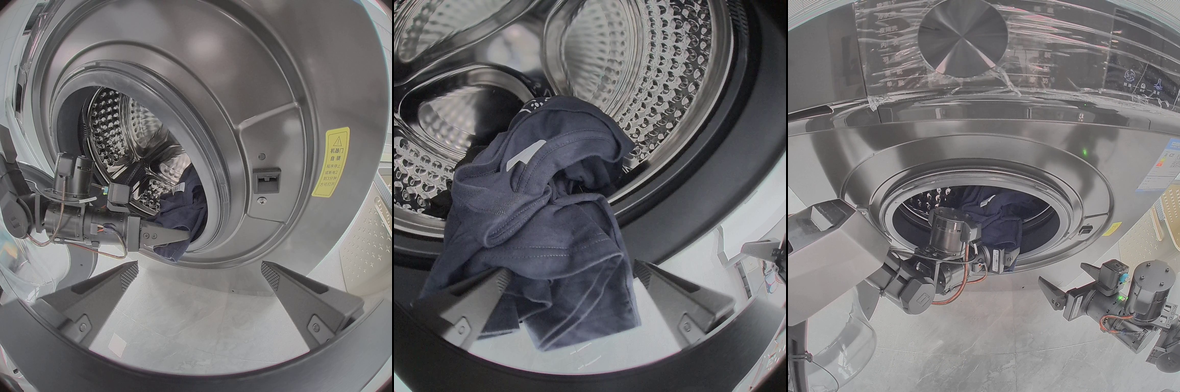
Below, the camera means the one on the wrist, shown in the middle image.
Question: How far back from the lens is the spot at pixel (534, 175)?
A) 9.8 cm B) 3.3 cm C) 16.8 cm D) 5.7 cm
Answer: A

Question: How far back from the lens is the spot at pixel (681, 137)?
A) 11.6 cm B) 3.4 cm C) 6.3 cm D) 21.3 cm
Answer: A

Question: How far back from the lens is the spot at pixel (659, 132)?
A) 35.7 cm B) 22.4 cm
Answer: B

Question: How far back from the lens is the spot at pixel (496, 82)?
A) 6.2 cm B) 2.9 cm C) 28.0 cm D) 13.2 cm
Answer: D

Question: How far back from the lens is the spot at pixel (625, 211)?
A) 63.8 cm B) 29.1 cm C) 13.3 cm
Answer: C

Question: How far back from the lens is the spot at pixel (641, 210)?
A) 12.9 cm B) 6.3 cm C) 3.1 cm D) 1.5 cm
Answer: A

